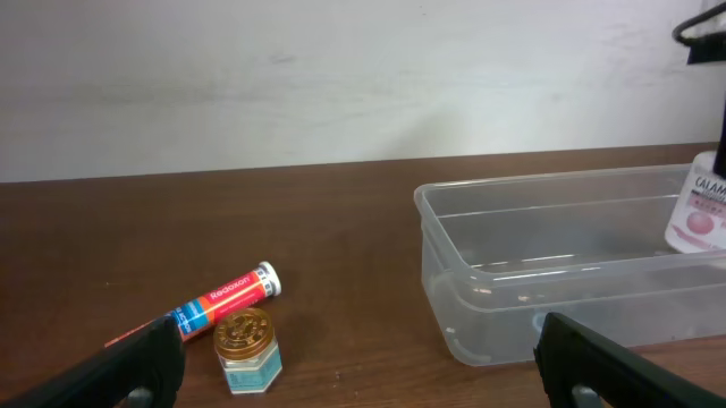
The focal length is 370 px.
Find the left/right offset of the container at 546,244 relative to the tips of the gripper. Right: 7.4 inches.
how far left right up down to get on the small gold-lidded jar at 245,343 Left: 3.2 inches / down: 5.0 inches.
Is the bottle at 697,224 right of the gripper or left of it? Right.
What's the forward offset of the container at 546,244 from the fingertips along the tool axis? Around 9.9 inches.
distance from camera to the small gold-lidded jar at 245,343? Around 10.0 inches.
